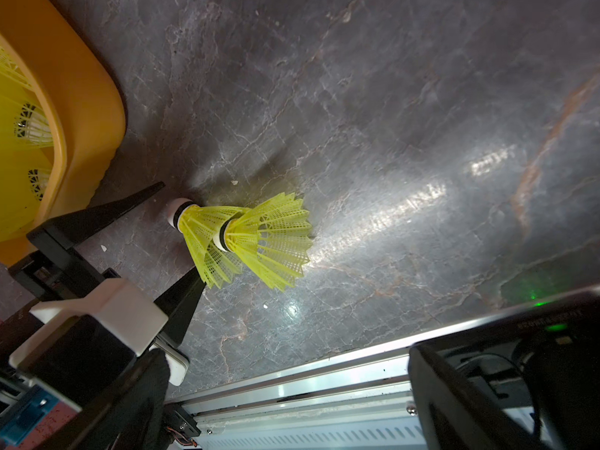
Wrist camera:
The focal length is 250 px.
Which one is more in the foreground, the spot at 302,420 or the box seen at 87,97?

the box seen at 87,97

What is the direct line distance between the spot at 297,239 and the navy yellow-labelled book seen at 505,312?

There isn't a navy yellow-labelled book in this view.

